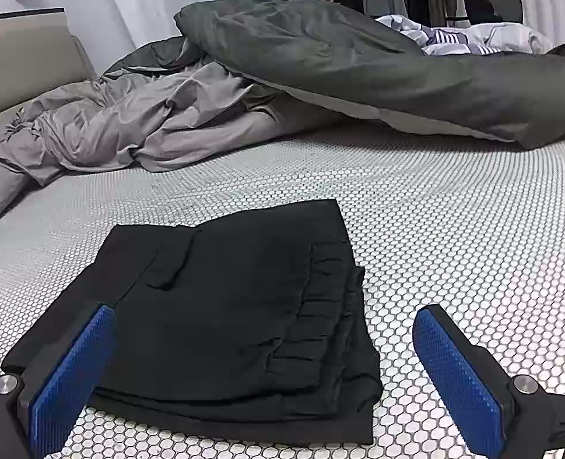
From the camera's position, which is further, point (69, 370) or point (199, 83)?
point (199, 83)

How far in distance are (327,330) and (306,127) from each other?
1.832 ft

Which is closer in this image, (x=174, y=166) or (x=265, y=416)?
(x=265, y=416)

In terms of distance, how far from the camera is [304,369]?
213 mm

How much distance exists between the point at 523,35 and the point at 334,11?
936mm

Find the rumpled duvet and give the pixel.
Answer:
[395,69]

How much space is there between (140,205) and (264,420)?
0.449 metres

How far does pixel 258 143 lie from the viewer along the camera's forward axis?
718 mm

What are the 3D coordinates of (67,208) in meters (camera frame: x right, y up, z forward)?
(-0.407, 0.034, 0.594)

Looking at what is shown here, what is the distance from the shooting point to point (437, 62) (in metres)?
0.546

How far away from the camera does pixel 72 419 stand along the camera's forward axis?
0.071 metres

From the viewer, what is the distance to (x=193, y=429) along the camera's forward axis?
0.203 meters

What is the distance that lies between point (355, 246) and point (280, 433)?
0.736 ft

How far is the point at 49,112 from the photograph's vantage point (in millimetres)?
768

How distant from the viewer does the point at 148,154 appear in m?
0.690

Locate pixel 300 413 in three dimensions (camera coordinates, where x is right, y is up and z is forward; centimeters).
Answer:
(1.2, -10.9, 19.3)

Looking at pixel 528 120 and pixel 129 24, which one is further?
pixel 129 24

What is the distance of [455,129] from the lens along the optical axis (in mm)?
530
